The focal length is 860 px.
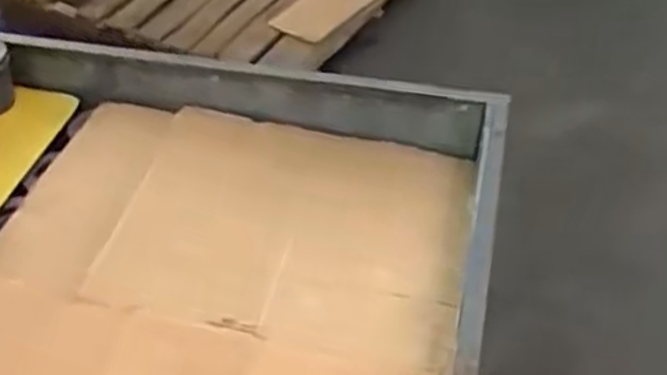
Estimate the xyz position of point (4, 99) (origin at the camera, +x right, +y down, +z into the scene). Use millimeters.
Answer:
(-427, -116, 1078)

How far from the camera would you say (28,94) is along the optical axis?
3.750 ft

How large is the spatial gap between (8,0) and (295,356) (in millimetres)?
1858

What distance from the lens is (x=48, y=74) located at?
1.122 m

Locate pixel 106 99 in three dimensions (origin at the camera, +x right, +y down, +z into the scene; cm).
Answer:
(-30.5, -11.9, 113.1)

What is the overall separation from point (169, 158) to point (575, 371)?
88.3cm

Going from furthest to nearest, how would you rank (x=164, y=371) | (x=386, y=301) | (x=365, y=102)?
1. (x=365, y=102)
2. (x=386, y=301)
3. (x=164, y=371)

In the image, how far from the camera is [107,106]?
108.1 centimetres

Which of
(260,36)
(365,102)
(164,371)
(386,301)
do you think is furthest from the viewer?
(260,36)

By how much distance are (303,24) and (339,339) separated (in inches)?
56.87

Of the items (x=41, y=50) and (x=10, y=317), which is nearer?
(x=10, y=317)

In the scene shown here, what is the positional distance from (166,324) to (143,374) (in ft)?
0.220

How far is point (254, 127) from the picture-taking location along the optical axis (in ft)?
3.546

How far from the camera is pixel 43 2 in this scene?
87.78 inches

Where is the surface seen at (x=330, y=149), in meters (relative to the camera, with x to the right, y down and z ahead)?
(-0.006, -0.048, 1.086)

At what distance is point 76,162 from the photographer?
1.042m

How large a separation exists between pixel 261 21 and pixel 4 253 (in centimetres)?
142.6

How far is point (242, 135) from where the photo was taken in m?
1.080

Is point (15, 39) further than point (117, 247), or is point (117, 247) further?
point (15, 39)

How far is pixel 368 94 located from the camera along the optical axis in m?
1.047

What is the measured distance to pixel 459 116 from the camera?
1.042 m

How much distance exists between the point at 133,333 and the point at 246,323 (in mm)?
115

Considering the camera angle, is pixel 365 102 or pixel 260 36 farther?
pixel 260 36
